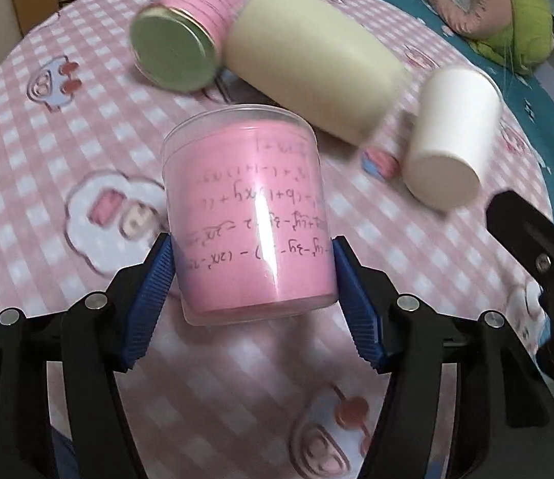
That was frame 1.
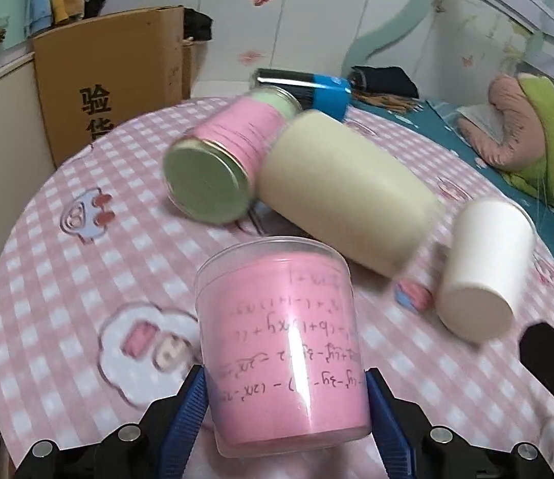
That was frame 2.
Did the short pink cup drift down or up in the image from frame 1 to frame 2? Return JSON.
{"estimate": "down"}
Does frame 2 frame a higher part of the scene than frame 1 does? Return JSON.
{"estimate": "yes"}
